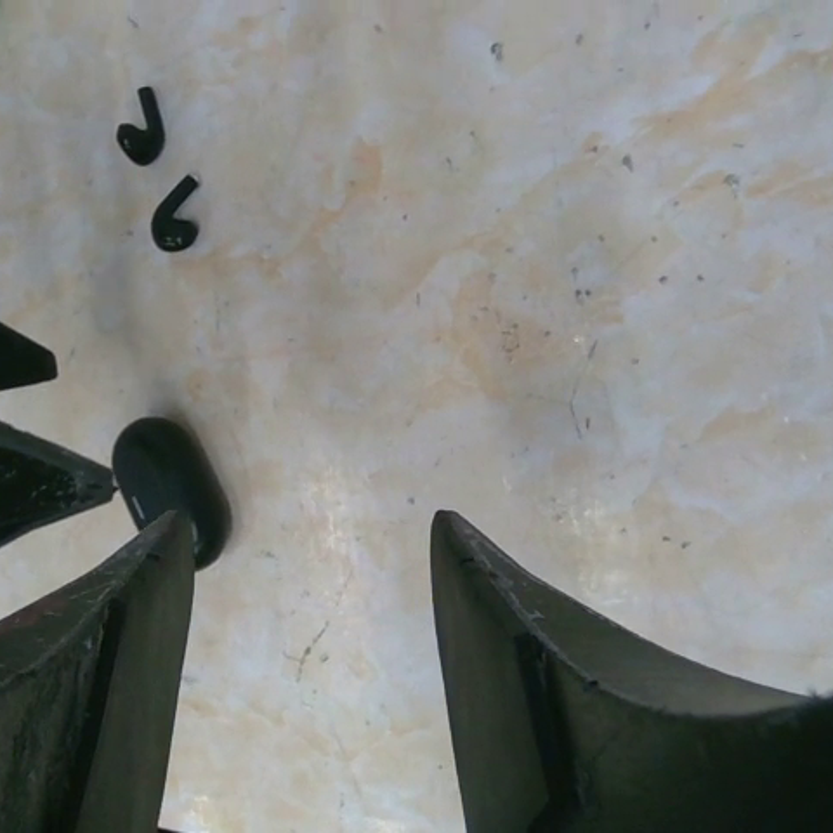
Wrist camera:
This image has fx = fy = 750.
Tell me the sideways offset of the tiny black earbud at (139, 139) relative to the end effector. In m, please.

0.073 m left

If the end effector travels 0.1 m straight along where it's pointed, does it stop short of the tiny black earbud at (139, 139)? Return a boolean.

True

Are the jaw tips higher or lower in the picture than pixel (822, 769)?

Higher

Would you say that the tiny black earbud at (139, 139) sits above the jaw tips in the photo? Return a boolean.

True

